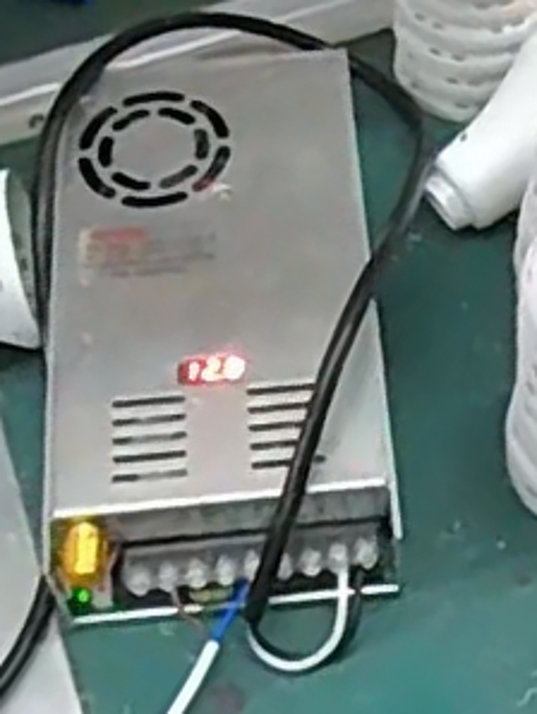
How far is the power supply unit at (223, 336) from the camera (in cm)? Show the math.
Edge pixels: (164, 63), (219, 599)
Real size ~ 20.2 cm
Size in the image = sqrt((219 - 164)**2 + (599 - 63)**2) = 539 px
Focal length ~ 1360 px
Depth = focal length * real size / size in the image = 1360 * 20.2 / 539 = 51.0 cm
